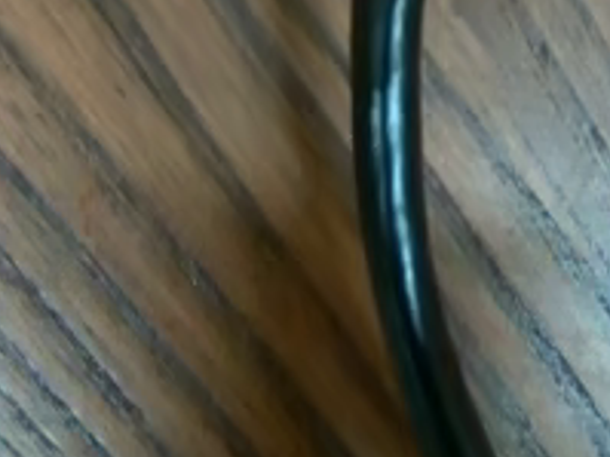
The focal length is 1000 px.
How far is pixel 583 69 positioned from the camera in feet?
0.277

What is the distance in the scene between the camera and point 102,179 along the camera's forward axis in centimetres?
8.6

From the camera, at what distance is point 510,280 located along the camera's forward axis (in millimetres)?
87

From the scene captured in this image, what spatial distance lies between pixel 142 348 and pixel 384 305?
2.1cm

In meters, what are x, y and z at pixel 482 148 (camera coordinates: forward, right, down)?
(0.085, 0.015, -0.007)

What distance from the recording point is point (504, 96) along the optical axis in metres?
0.085

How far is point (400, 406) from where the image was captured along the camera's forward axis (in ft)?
0.292

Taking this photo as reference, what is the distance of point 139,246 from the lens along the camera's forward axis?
87 millimetres

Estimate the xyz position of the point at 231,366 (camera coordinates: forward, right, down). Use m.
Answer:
(0.088, -0.006, 0.012)

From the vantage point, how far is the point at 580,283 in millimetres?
87

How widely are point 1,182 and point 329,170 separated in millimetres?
26

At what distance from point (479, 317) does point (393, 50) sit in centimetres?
2.4

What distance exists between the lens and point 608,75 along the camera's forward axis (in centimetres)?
8.4

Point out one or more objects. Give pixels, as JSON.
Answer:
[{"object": "cable", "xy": [384, 231]}]
